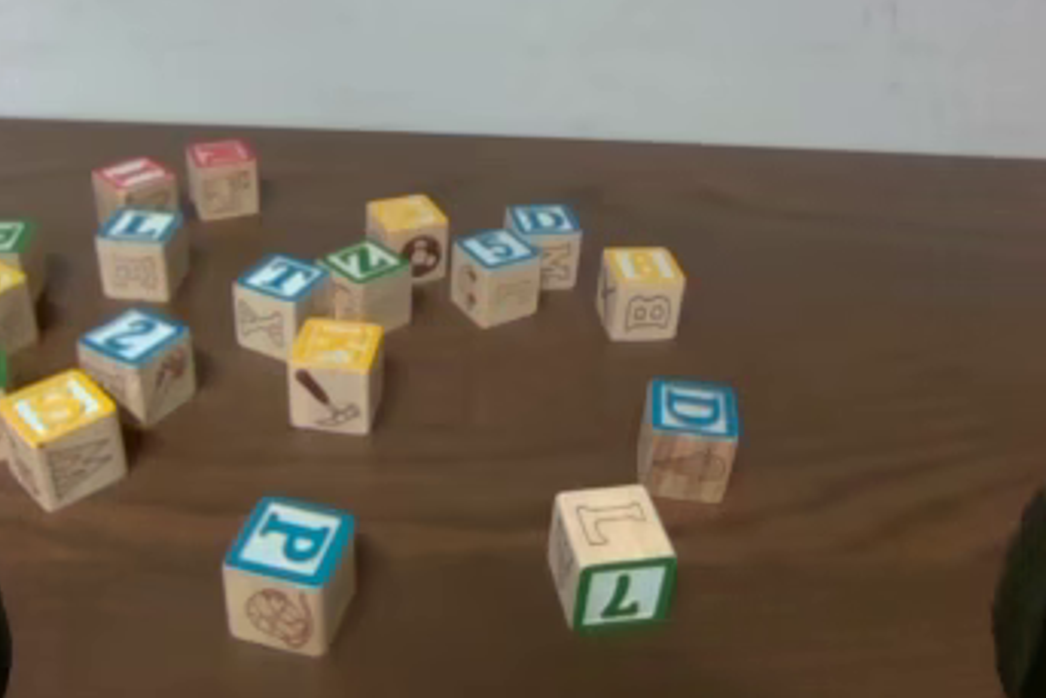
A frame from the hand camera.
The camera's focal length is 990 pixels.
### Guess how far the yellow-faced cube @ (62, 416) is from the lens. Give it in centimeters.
32.0 cm, roughly.

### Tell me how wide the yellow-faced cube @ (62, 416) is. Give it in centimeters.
My estimate is 3.7 cm.

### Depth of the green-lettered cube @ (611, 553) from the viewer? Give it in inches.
11.3 in, roughly.

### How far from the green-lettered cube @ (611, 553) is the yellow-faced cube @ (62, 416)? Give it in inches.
It's about 7.1 in.

